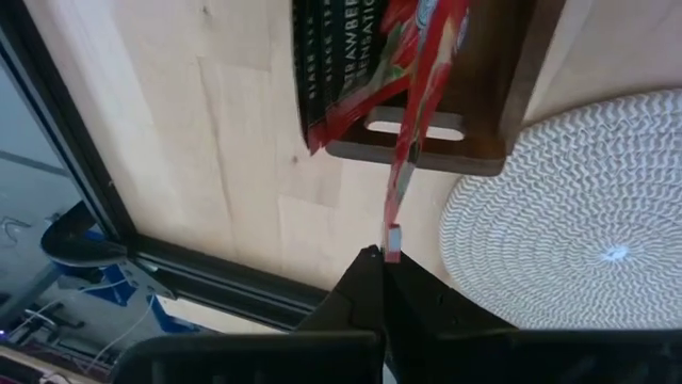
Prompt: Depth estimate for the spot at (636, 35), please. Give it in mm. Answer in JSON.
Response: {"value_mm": 143}

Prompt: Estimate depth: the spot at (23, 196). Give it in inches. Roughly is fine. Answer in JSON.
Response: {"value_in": 66}

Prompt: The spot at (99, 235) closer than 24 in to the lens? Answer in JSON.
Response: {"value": true}

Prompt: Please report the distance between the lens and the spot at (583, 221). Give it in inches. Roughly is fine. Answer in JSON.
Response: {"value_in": 8}

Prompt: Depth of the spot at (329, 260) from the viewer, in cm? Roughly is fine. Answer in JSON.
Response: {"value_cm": 32}

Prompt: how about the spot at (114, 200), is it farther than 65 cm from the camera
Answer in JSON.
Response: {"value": false}

